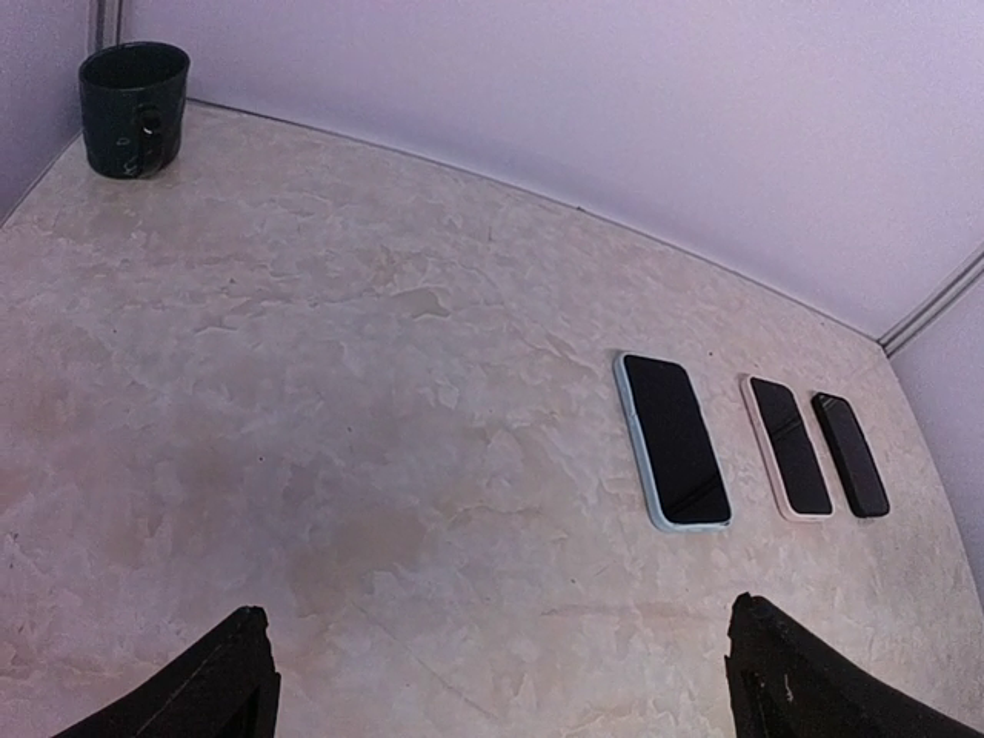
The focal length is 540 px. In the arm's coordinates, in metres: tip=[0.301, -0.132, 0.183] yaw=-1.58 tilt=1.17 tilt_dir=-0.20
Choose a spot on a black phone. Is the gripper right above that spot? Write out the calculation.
Black phone: at (797, 483)
Where the gripper would land: (350, 694)
Gap right in the picture ≈ 0.364 m
Gap up in the picture ≈ 0.165 m
Picture right, in the arm's axes = (cos(yaw), sin(yaw)) = (cos(-1.58), sin(-1.58)) = (-0.009, -1.000)
Picture up, in the arm's axes = (-sin(yaw), cos(yaw)) = (1.000, -0.009)
Move = gap right × picture right + gap up × picture up = 0.364 × (-0.009, -1.000) + 0.165 × (1.000, -0.009) = (0.162, -0.365) m
New position = tip + move = (0.301, -0.132) + (0.162, -0.365) = (0.463, -0.497) m
Length of the move = √(0.162² + (-0.365)²) = 0.399 m
Lined up (within 0.02 m)? 0.399 ≥ 0.02, so no
